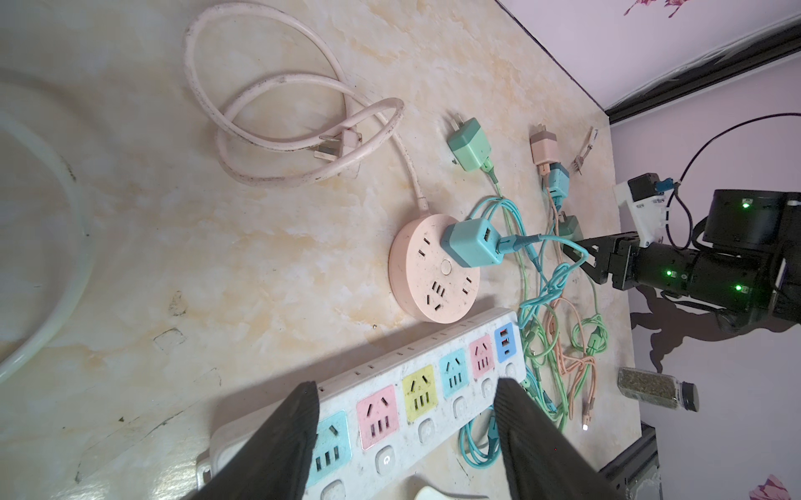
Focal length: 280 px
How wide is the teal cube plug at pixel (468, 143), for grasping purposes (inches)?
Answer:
1.8 inches.
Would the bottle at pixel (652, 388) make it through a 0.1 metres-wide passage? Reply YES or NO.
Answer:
YES.
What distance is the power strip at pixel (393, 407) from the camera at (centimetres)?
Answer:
22.2 centimetres.
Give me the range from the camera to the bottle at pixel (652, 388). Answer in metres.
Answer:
0.517 metres.
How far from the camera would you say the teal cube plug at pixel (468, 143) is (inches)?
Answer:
12.8 inches.
